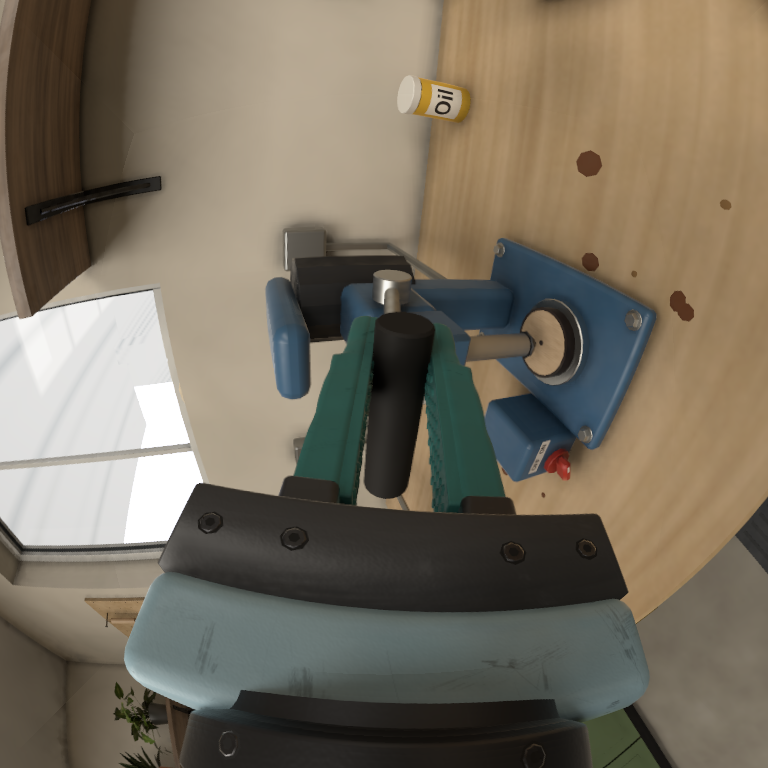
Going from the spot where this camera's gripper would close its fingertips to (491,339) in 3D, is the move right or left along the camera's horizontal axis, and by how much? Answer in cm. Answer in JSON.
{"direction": "right", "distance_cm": 8.5}

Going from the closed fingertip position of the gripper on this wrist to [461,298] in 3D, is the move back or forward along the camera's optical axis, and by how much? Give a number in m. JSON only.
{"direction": "forward", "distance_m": 0.205}

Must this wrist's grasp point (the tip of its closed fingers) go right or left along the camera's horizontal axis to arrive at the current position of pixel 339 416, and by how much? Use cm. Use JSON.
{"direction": "left", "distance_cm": 2.0}

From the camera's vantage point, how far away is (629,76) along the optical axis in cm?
19.5

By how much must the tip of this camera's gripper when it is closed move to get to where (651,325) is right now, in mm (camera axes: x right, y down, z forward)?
(212, -26, 79)

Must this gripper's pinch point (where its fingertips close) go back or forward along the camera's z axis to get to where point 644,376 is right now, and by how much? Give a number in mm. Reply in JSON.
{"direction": "forward", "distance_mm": 101}

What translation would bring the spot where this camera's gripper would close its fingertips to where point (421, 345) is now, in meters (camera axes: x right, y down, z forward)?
(0.005, 0.008, -0.041)

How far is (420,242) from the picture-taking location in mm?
648

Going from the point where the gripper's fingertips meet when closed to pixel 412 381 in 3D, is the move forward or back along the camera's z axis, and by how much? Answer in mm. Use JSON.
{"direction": "back", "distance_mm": 34}

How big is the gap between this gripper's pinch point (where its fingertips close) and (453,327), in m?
0.118

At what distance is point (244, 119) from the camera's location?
0.442m

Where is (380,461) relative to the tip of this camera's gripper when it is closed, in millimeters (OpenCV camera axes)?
(-9, 55, -11)

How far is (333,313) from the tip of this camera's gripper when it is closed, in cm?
19.9

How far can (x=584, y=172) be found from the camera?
284 millimetres

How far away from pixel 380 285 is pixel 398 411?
17.2 cm

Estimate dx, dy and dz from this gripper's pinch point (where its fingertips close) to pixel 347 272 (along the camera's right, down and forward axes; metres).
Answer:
(-0.044, -0.088, 0.185)

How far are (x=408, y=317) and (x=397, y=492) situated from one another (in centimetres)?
8.2

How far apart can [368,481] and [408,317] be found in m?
0.079

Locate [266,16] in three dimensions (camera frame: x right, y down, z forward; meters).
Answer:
(-0.181, -0.567, 0.347)

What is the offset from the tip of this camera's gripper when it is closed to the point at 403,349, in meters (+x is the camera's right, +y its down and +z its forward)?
(-0.001, 0.010, -0.042)
